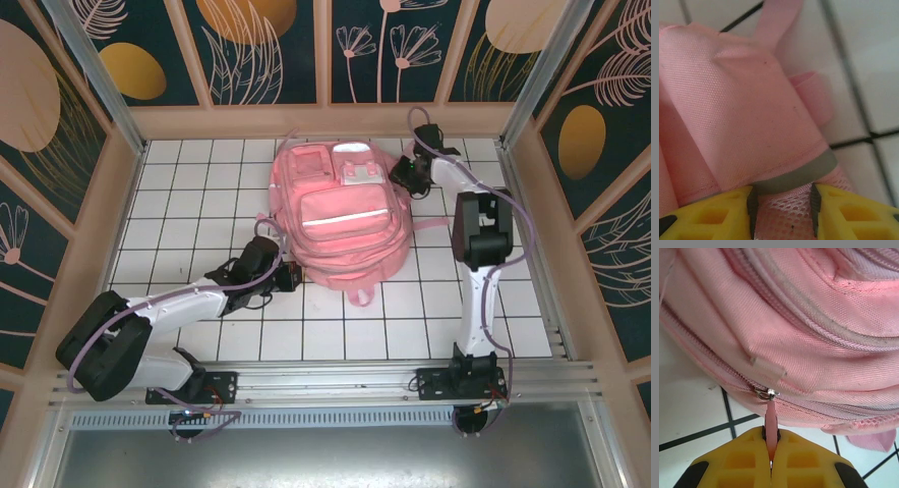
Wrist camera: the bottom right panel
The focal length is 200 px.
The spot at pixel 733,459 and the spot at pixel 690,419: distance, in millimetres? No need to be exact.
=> Roughly 72 mm in a straight line.
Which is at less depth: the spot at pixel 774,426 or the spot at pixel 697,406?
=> The spot at pixel 774,426 is nearer the lens.
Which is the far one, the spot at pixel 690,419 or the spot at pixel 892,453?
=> I'd go with the spot at pixel 892,453.
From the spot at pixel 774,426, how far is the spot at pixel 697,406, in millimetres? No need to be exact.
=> ~74 mm
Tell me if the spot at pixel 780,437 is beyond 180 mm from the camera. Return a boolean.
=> False
